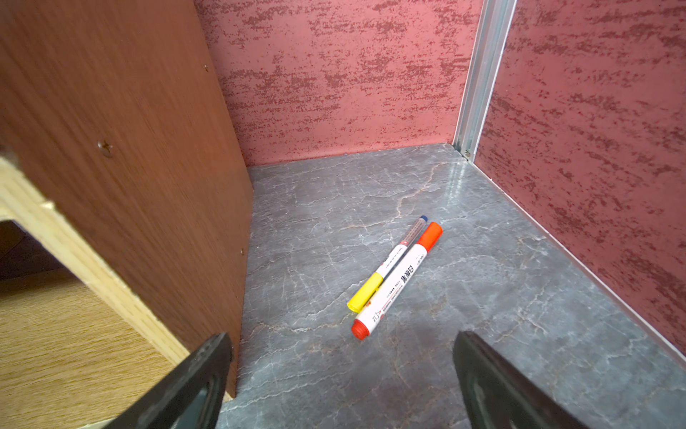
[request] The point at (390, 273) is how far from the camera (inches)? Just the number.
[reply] 9.4
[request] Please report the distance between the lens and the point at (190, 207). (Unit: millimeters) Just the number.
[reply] 160
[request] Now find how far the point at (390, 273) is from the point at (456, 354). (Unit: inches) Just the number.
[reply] 5.7
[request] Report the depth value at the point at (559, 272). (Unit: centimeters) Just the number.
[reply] 22.9
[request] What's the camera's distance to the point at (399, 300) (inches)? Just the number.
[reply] 8.7
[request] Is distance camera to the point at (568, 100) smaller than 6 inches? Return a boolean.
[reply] False
